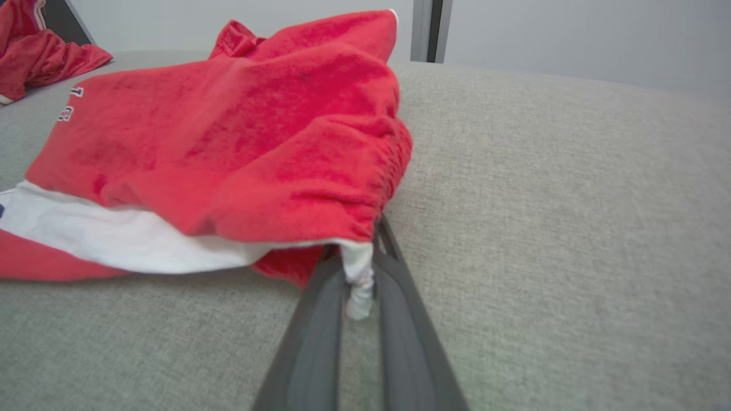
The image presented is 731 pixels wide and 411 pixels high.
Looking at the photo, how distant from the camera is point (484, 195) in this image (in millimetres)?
150

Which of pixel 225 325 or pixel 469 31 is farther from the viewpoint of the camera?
pixel 469 31

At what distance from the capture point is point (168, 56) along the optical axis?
1.233ft

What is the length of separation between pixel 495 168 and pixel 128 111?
7.98 inches

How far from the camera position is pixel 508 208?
0.470ft

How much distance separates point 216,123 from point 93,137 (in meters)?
0.073

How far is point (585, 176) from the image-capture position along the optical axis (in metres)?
0.158

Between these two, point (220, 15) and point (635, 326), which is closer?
point (635, 326)

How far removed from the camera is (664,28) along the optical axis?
1.356 ft

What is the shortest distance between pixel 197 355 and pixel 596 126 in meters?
0.275

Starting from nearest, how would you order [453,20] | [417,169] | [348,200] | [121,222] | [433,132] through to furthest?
[348,200] → [121,222] → [417,169] → [433,132] → [453,20]

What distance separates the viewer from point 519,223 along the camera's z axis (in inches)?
5.37

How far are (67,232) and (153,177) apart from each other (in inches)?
2.19

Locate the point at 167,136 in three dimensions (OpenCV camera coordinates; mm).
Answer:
(-98, -33, 137)

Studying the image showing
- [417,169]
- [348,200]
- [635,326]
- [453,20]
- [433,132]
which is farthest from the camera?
[453,20]

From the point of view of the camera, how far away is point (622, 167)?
0.532 feet

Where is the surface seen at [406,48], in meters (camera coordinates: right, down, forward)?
(0.088, -0.316, 0.566)

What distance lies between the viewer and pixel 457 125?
199 millimetres

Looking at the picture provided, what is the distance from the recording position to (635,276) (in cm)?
11.5

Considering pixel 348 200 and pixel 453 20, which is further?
pixel 453 20

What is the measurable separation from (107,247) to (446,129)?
20.2 cm

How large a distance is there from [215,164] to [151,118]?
5.2 centimetres

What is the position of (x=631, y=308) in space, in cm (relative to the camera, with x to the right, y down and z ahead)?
(10.8, 4.3, 10.6)
